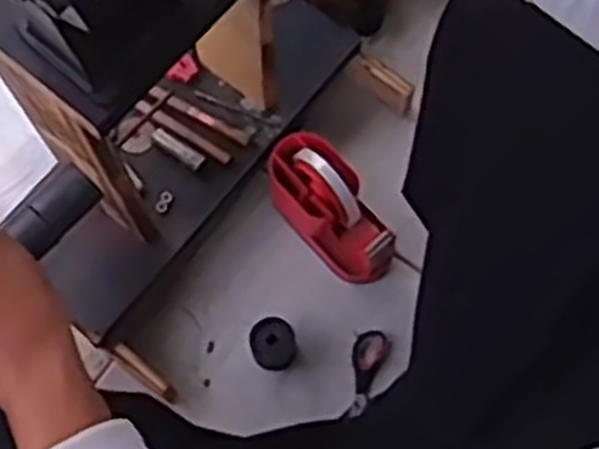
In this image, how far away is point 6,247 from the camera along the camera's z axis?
488 mm

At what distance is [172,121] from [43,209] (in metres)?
0.182

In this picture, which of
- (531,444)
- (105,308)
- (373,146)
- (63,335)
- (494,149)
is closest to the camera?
(63,335)

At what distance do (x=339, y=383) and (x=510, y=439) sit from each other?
384 mm

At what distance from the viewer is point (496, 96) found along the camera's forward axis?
0.727 m

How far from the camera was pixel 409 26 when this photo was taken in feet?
3.439

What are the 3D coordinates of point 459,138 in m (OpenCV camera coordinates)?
(0.124, -0.067, 0.742)

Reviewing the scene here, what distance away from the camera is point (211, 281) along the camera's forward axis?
98.7 centimetres

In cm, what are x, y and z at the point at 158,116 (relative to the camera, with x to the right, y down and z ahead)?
(-13.9, -10.7, 96.1)

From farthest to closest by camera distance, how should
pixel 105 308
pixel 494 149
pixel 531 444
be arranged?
1. pixel 105 308
2. pixel 494 149
3. pixel 531 444

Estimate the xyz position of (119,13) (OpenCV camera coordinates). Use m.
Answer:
(-0.114, -0.133, 0.614)

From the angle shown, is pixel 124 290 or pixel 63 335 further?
pixel 124 290

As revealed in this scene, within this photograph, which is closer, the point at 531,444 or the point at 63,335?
the point at 63,335

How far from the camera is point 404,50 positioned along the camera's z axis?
103.2 cm

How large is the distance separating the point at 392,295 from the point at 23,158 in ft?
1.351

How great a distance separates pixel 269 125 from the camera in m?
0.965

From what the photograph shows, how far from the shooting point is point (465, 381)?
2.018 ft

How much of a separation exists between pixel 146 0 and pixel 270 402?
0.473m

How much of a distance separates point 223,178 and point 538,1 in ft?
1.497

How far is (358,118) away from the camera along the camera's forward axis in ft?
3.411

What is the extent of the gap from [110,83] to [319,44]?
415 millimetres

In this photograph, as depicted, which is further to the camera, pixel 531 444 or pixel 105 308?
pixel 105 308

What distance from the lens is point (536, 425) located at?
0.595 m
